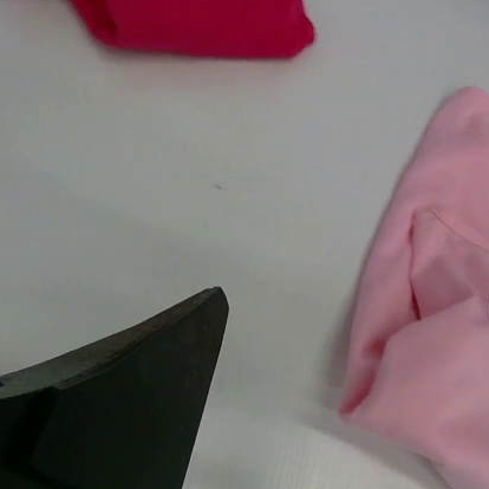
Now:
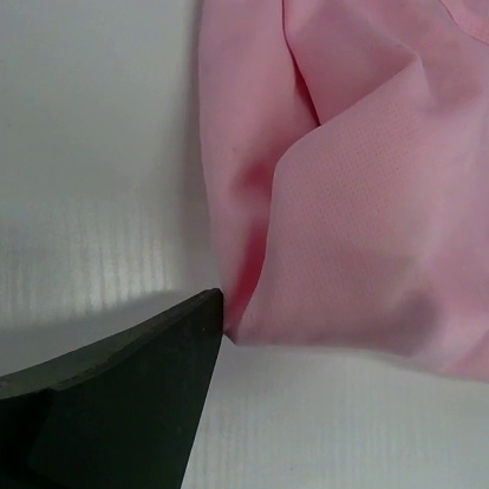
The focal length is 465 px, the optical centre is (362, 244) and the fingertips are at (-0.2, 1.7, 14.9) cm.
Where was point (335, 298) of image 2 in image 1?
[405, 414]
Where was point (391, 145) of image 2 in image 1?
[452, 336]
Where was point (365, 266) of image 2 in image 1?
[425, 400]
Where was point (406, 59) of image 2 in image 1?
[470, 293]
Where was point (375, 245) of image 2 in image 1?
[433, 389]
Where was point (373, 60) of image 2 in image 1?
[452, 293]
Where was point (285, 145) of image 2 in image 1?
[396, 330]
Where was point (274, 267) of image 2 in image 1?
[375, 390]
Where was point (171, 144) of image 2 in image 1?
[337, 325]
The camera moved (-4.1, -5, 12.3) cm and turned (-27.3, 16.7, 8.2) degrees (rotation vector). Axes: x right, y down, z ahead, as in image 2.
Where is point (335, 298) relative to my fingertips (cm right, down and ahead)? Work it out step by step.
Same point in image 1: (405, 414)
Lens distortion: small
Corrected for the turn = (405, 414) rotated by (27.3, -16.7, -8.2) degrees = (274, 187)
Parallax in y = 187 − 298 = -111 px
Pixels from centre = 187 − 244 = -57 px
Depth = (focal length × move down − pixels from centre × move ahead) ÷ parallax = (465 × (-5) − (-57) × 12.3) ÷ (-111) = (-2325 − (-701.1)) ÷ (-111) = -1623.9 ÷ (-111) = 14.6 cm
Right of the camera = (x − centre x) × depth ÷ focal length = (335 − 362) × 14.6 ÷ 465 = -0.8 cm
Down from the camera = (y − centre y) × depth ÷ focal length = (298 − 244) × 14.6 ÷ 465 = 1.7 cm
Offset = (right, down, depth) − fingertips = (-0.8, 1.7, 14.6) − (-0.2, 1.7, 14.9) = (-0.6, 0.0, -0.3) cm
Between the fingers? yes
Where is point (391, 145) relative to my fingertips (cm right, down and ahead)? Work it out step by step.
Same point in image 1: (452, 336)
Lens distortion: small
Corrected for the turn = (452, 336) rotated by (27.3, -16.7, -8.2) degrees = (309, 105)
Parallax in x = 309 − 391 = -82 px
Pixels from centre = 309 − 362 = -53 px
Depth = (focal length × move right − pixels from centre × move ahead) ÷ parallax = (465 × (-4.1) − (-53) × 12.3) ÷ (-82) = (-1906.5 − (-651.9)) ÷ (-82) = -1254.6 ÷ (-82) = 15.3 cm
Right of the camera = (x − centre x) × depth ÷ focal length = (391 − 362) × 15.3 ÷ 465 = 1.0 cm
Down from the camera = (y − centre y) × depth ÷ focal length = (145 − 244) × 15.3 ÷ 465 = -3.3 cm
Offset = (right, down, depth) − fingertips = (1.0, -3.3, 15.3) − (-0.2, 1.7, 14.9) = (1.2, -5.0, 0.4) cm
Between the fingers? no
